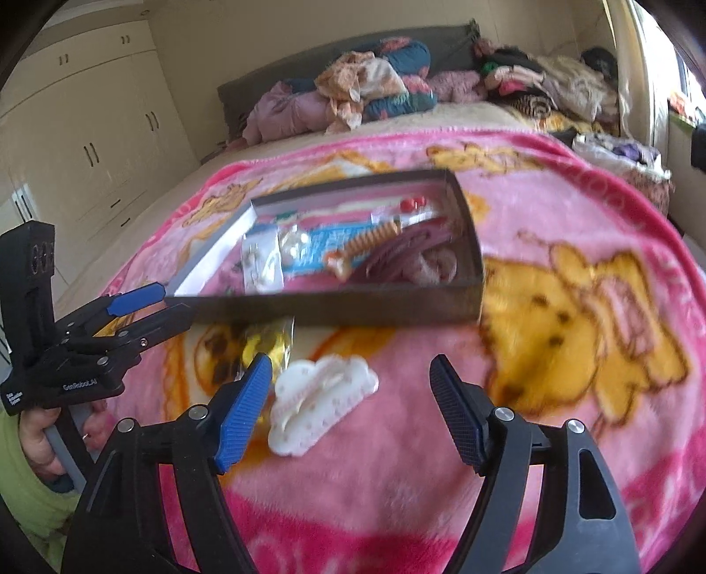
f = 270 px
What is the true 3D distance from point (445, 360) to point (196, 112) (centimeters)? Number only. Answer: 313.1
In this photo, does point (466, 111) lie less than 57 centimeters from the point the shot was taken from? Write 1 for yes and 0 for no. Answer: 0
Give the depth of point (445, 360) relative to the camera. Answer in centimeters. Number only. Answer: 10.4
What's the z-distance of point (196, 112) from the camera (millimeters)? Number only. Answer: 2014
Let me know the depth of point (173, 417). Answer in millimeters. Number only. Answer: 176
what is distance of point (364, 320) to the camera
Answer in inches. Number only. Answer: 7.6
